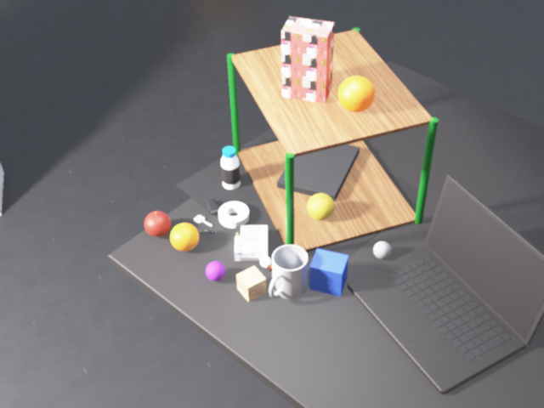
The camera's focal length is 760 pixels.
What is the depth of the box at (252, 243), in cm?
171.0
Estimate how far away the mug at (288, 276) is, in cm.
162.0
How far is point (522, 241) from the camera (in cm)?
145.3
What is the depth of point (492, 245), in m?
1.523
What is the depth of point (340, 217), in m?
1.785
